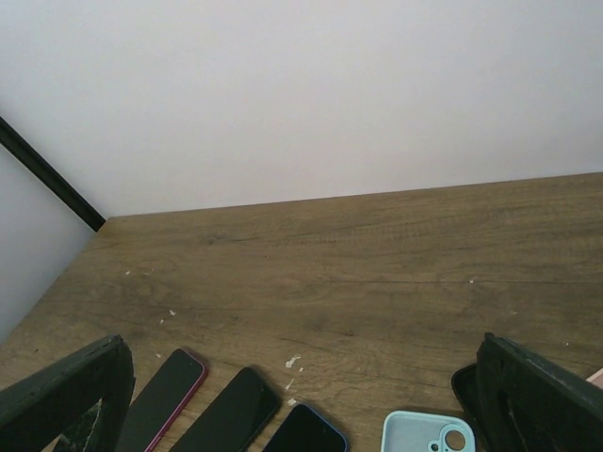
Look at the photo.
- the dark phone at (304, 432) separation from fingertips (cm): 31.3
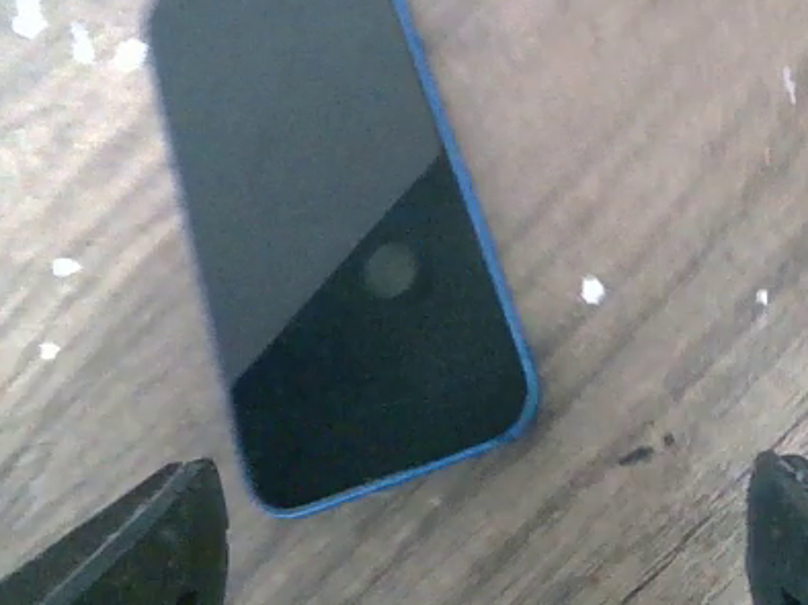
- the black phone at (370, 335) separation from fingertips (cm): 9.0
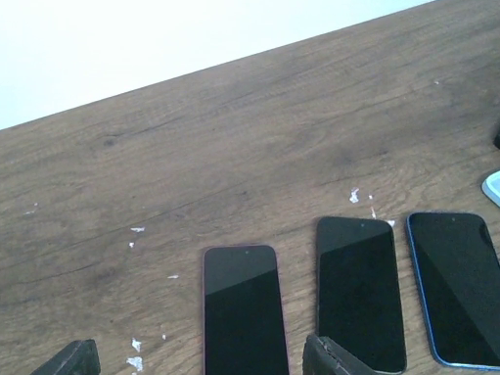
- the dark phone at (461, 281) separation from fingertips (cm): 33.7
